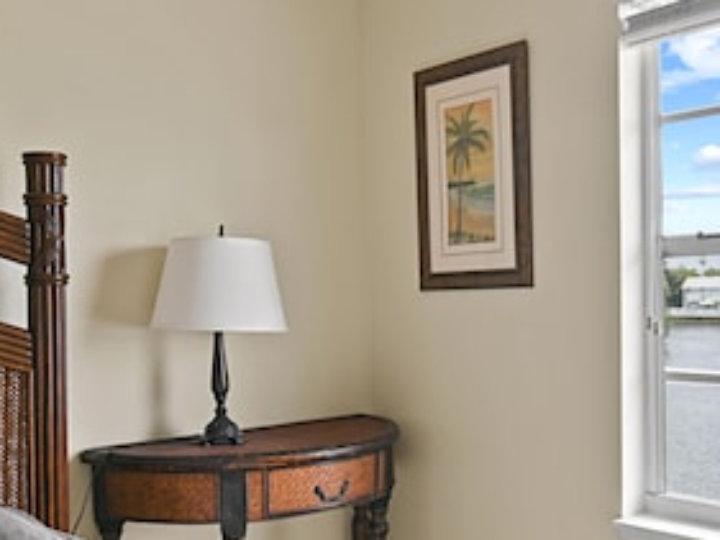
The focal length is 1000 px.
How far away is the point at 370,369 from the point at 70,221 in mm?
1105

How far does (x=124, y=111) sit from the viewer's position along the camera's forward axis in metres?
2.84

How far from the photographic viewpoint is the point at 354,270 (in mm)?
3322

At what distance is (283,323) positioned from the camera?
110 inches

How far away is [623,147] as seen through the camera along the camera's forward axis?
250 centimetres

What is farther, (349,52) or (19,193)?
(349,52)

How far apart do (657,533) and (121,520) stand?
1367mm

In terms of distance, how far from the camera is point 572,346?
103 inches

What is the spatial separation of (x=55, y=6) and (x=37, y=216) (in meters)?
0.62

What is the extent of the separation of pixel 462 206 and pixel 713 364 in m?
0.91

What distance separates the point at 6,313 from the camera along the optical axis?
8.50 ft

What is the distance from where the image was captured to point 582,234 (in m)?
2.59

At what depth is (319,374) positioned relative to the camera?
10.5ft

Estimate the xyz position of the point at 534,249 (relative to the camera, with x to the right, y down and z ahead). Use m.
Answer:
(0.48, -0.06, 2.73)

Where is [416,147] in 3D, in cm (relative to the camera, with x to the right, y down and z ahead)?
(18, -39, 313)

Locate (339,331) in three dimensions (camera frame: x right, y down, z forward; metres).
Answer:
(-0.06, 0.20, 3.27)

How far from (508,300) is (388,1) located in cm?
111

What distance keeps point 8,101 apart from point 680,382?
186 cm

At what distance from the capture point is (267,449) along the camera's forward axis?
264cm

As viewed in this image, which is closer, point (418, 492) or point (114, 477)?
point (114, 477)

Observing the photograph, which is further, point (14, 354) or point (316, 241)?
point (316, 241)
